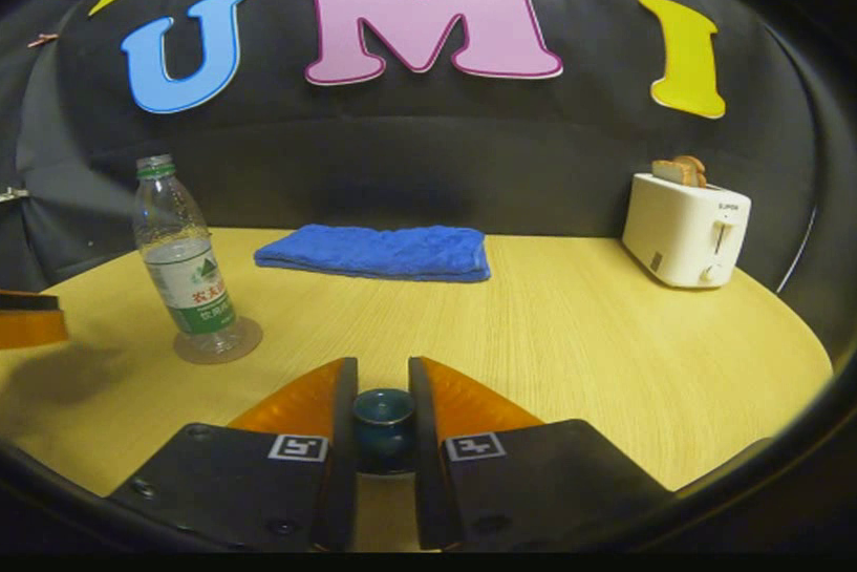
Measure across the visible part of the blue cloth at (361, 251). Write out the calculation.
Real size: about 32.3 cm
Edge pixels: (260, 249), (485, 254)
Size in the image = sqrt((485 - 260)^2 + (254 - 249)^2) = 225 px
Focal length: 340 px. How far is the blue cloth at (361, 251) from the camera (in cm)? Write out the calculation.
Distance from the camera = focal length * real size / size in the image = 340 * 32.3 / 225 = 48.8 cm
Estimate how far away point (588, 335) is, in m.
0.273
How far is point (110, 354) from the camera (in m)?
0.255
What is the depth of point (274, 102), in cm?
49.4
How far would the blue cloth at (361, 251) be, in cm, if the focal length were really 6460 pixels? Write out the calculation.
Distance from the camera = focal length * real size / size in the image = 6460 * 32.3 / 225 = 927.4 cm
